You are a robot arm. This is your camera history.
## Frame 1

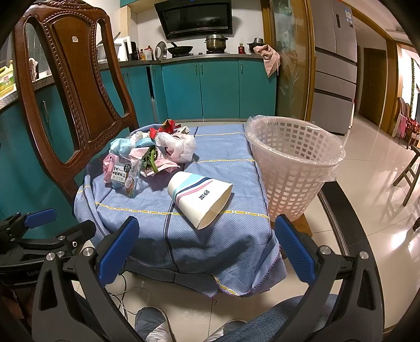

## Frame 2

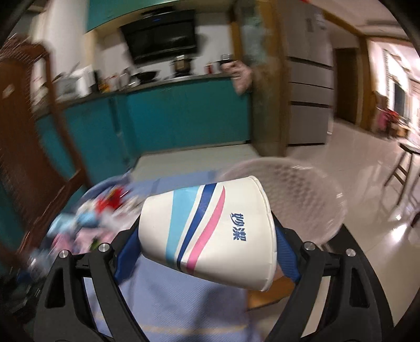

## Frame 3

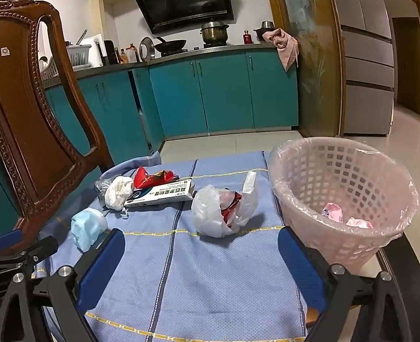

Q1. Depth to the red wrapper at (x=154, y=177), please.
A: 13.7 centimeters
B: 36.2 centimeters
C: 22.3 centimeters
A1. B

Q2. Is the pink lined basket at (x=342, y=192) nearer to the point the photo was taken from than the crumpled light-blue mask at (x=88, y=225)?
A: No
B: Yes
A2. A

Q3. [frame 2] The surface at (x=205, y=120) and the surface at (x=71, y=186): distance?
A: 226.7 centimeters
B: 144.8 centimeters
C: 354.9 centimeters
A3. B

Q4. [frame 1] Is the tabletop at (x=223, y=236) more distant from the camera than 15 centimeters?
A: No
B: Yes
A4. B

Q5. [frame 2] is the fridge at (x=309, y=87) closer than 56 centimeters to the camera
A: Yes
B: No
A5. B

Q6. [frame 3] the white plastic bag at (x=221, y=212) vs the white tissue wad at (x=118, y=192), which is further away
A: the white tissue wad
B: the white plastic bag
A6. A

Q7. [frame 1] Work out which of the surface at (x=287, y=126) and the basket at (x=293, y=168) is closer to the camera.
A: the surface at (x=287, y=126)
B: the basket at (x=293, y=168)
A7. B

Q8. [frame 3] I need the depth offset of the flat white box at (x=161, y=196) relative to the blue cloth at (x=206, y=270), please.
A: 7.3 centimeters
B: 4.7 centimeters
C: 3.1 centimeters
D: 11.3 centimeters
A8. D

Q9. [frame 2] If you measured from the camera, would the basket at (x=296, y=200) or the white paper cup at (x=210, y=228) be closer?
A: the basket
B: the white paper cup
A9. B

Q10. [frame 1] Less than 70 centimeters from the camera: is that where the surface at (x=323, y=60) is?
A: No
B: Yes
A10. A

